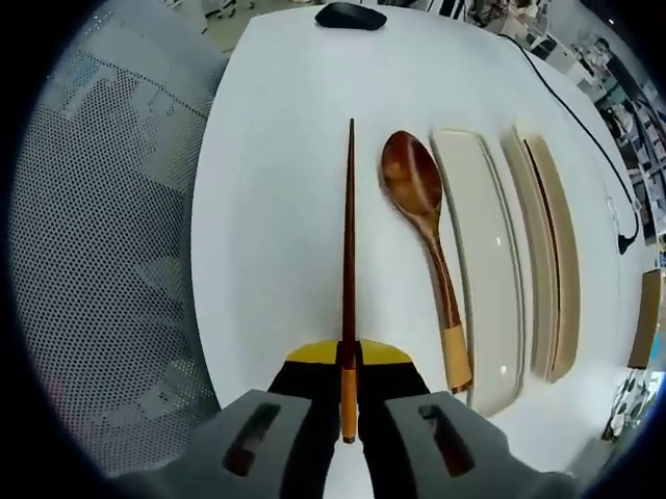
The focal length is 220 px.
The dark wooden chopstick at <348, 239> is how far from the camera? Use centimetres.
approx. 13.5 cm
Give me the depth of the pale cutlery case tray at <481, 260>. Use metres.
approx. 0.135 m
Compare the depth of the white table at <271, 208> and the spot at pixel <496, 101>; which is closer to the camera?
the white table at <271, 208>
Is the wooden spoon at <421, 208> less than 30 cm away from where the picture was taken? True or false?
true
